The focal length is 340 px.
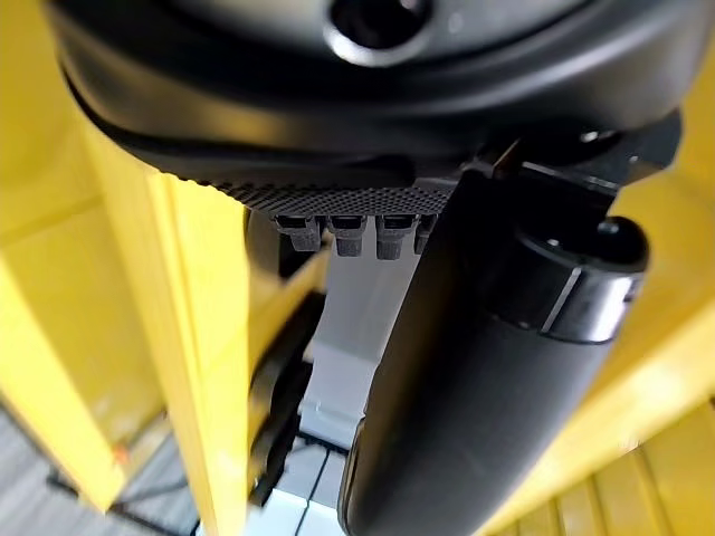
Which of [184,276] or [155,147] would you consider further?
[184,276]

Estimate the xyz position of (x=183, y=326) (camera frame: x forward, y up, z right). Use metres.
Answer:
(0.354, -0.047, -0.198)

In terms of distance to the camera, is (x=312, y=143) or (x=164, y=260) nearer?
(x=312, y=143)

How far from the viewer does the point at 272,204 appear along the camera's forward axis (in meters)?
0.086

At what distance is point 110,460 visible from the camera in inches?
34.70

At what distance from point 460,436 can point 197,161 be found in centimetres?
7.8

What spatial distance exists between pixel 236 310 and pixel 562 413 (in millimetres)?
429

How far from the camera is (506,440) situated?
72 millimetres

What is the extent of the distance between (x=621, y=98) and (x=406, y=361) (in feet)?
0.195

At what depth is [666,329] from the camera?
9.06 inches

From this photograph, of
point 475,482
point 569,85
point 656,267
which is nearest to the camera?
point 569,85

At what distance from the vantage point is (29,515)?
910 millimetres

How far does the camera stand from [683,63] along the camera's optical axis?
4.6 cm

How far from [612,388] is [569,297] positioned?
26.5 centimetres

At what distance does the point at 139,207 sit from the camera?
0.272 meters

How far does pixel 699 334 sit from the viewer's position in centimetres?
21.9

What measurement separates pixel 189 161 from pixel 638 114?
74mm

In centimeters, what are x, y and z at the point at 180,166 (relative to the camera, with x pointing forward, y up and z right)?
(6.4, 2.2, -3.6)

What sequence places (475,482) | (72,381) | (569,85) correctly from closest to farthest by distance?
(569,85)
(475,482)
(72,381)

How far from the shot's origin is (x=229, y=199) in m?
0.331

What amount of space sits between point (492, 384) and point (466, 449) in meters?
0.019

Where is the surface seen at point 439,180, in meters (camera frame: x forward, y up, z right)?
(0.065, 0.020, 0.013)
